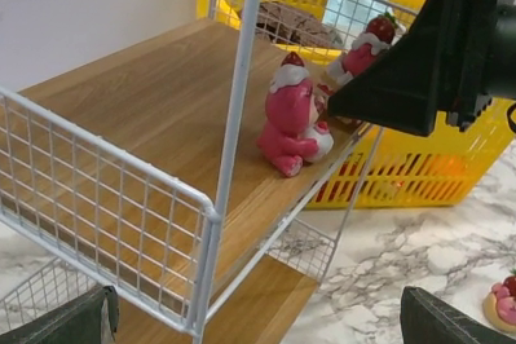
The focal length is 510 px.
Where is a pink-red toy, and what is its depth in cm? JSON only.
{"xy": [294, 140], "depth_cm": 31.1}
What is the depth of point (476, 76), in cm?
30.3
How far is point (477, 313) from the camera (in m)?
0.638
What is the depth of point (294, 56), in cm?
30.0
